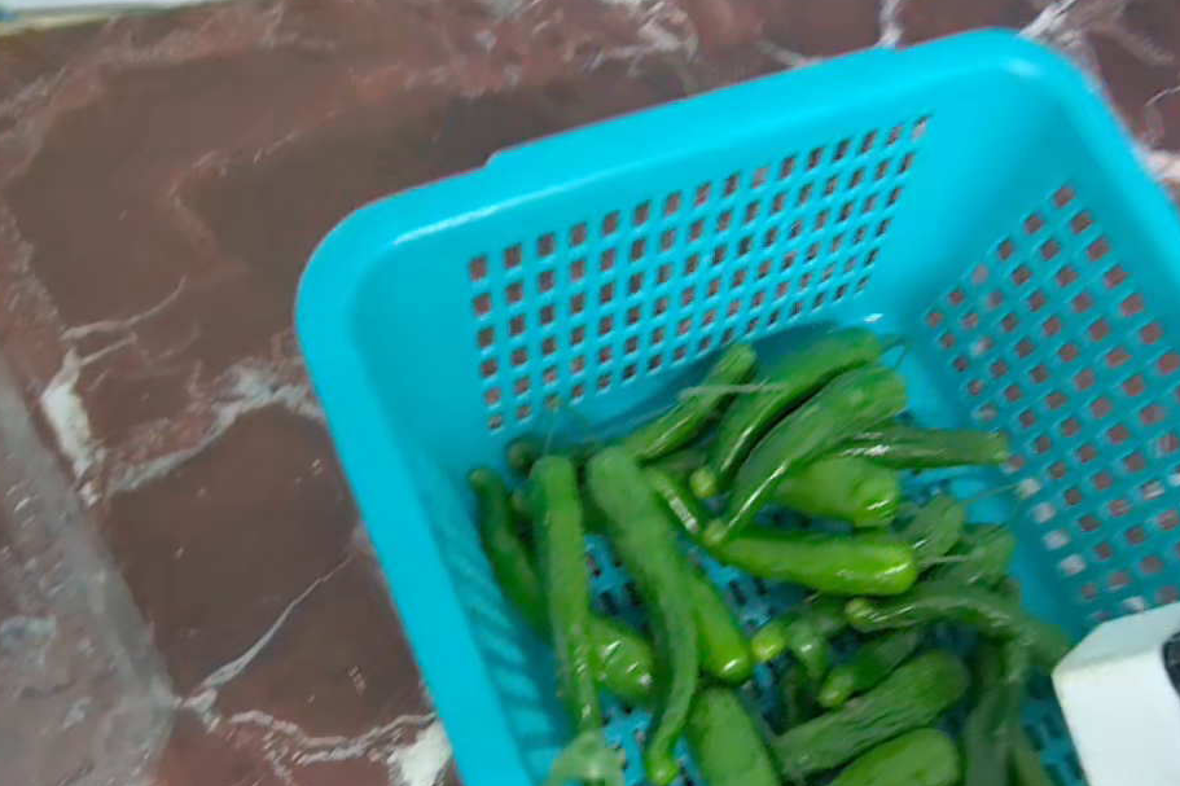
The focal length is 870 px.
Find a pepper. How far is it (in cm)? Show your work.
Pixel: (615, 481)
Edges: (621, 448), (681, 736)
Apparent size = √((681 − 621)² + (736 − 448)²) = 294 px
True size ≈ 9.1 cm
Depth = focal length × true size ÷ apparent size = 870 × 9.1 ÷ 294 = 26.9 cm
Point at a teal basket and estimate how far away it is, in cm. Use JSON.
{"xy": [926, 194], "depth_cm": 32.6}
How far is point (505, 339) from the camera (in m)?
0.28
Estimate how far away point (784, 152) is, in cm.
27.5
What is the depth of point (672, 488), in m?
0.31
